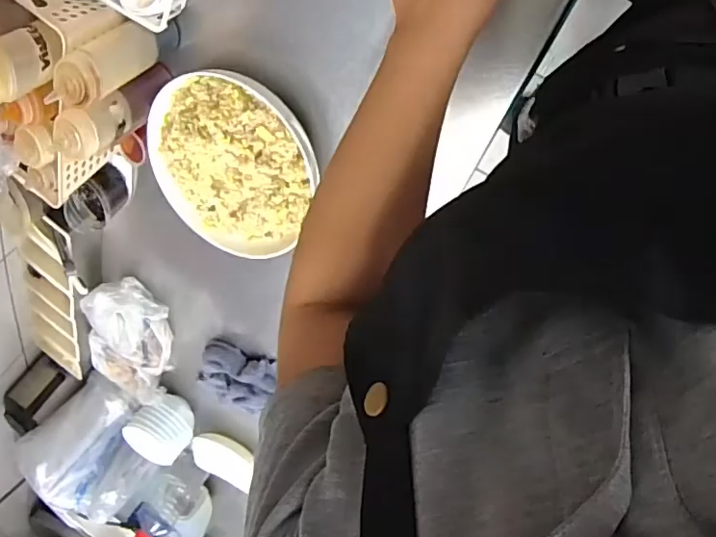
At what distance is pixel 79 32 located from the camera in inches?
21.19

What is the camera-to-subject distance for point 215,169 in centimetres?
65.0

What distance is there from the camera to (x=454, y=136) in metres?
0.511

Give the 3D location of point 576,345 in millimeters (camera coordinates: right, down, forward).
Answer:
(76, 29, 199)

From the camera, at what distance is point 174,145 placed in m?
0.641

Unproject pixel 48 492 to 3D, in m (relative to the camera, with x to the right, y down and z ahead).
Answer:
(-0.623, 0.462, 1.001)

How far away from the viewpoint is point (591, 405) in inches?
7.02

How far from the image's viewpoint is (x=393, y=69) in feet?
1.312

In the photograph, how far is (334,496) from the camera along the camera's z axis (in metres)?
0.242

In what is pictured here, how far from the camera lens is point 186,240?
116.6cm

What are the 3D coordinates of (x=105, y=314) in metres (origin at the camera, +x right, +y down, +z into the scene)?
(-0.425, 0.091, 0.932)

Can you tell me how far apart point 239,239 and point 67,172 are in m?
0.237

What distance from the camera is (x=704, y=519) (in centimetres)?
13.2
